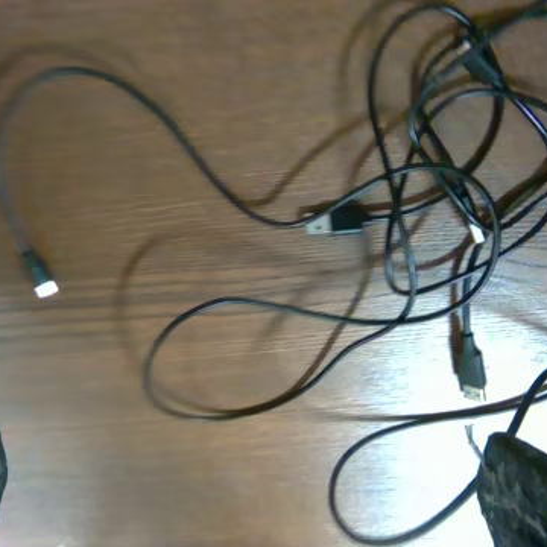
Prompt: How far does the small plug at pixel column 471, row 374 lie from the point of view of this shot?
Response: Looks like 11.3 inches.

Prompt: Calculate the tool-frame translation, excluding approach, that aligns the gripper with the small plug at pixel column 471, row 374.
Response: Go 5.2 inches right and 4.1 inches down.

